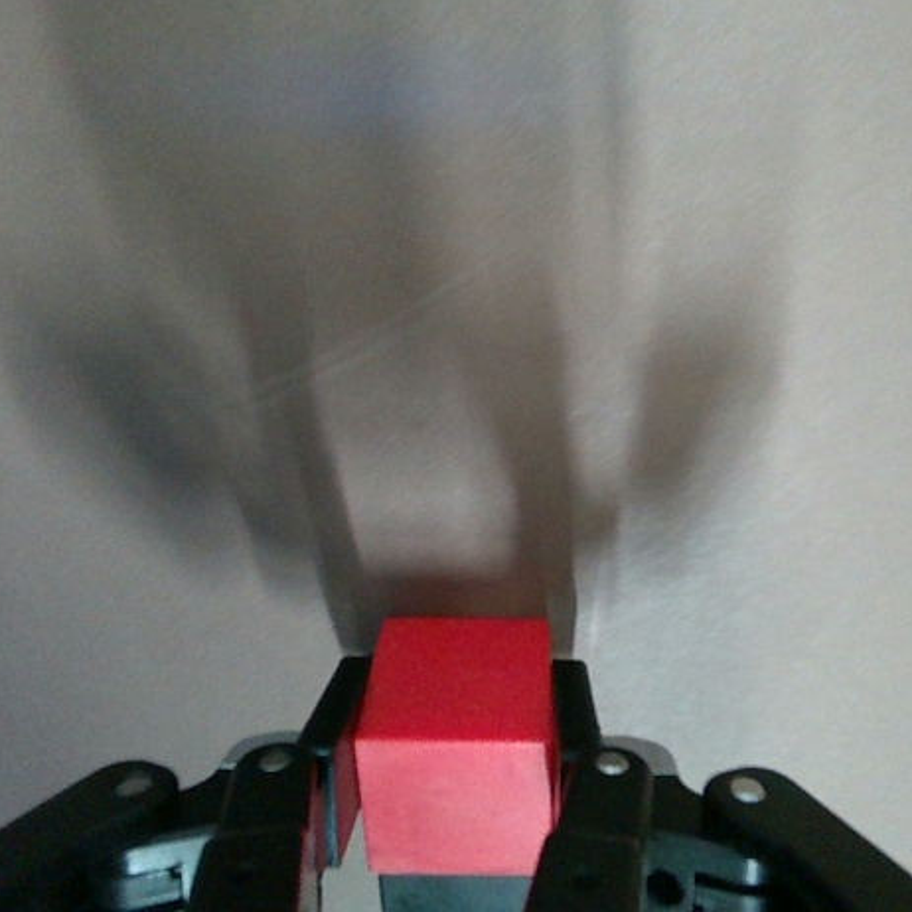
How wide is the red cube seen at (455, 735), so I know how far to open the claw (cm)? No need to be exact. 3
